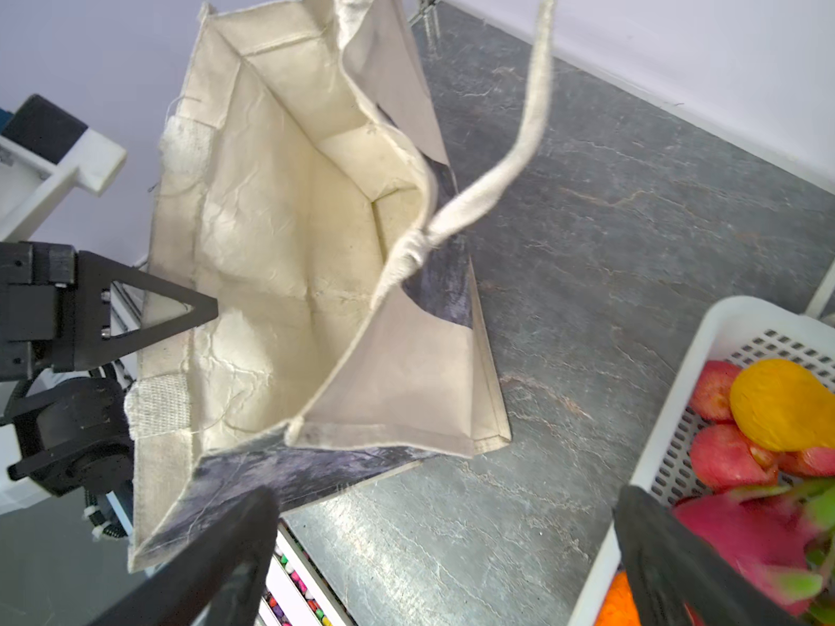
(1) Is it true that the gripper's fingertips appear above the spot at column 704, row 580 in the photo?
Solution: yes
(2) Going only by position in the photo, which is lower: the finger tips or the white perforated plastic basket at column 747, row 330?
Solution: the finger tips
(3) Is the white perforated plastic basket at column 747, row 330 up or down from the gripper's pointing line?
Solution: down
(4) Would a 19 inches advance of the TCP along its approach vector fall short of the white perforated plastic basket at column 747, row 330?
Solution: no
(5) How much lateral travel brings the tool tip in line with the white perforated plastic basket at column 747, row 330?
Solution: right by 27.6 centimetres
